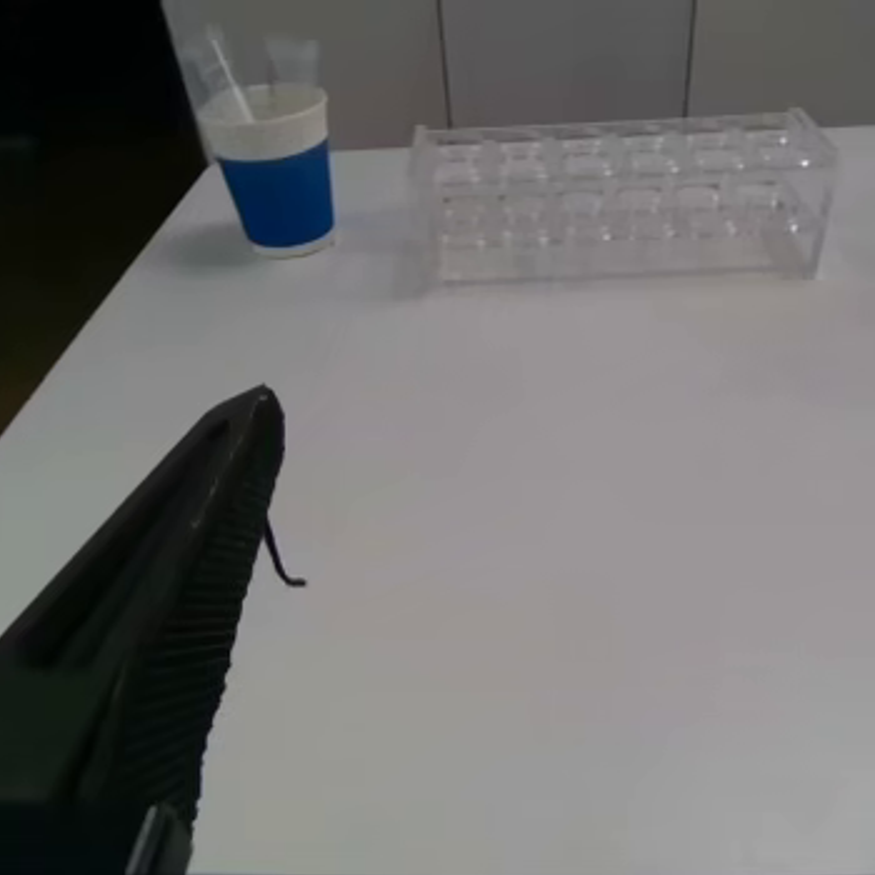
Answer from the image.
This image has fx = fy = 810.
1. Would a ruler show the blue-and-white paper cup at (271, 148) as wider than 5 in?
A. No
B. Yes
A
